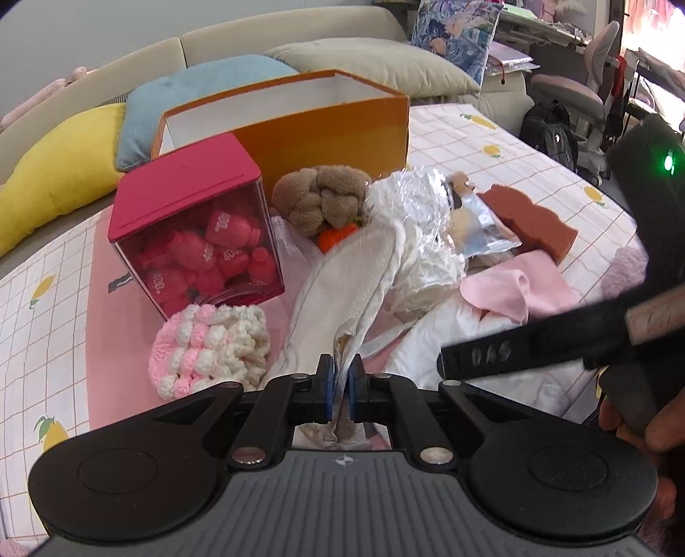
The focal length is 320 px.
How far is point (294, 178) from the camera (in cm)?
24.7
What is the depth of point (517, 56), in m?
0.762
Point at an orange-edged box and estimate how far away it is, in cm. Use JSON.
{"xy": [332, 117], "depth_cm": 30.1}
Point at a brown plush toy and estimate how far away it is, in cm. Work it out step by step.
Position in the image: (317, 198)
Edge pixels: (277, 209), (367, 187)
Apparent size = √((367 - 277)² + (209 - 187)²) = 93 px
Actual size ≈ 7.5 cm
Distance from the camera = focal length · actual size / apparent size = 320 · 7.5 / 93 = 25.8 cm
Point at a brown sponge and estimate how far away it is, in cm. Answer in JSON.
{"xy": [536, 225], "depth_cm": 28.0}
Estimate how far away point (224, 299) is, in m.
0.255
